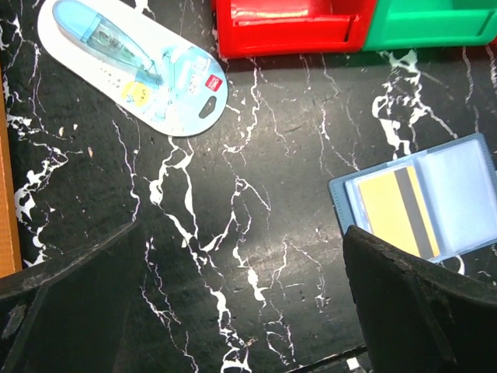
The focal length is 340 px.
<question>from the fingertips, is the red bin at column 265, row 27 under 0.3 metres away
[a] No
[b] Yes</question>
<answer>[b]</answer>
